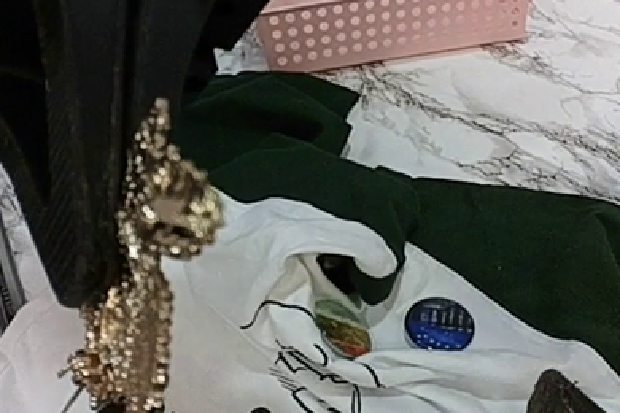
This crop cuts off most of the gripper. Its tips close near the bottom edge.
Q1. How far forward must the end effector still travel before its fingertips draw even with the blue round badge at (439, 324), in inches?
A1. 6.8 in.

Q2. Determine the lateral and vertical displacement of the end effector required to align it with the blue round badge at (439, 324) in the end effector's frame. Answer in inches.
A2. Right by 2.5 in / down by 6.1 in.

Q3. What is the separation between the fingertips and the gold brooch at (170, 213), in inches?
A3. 2.3 in.

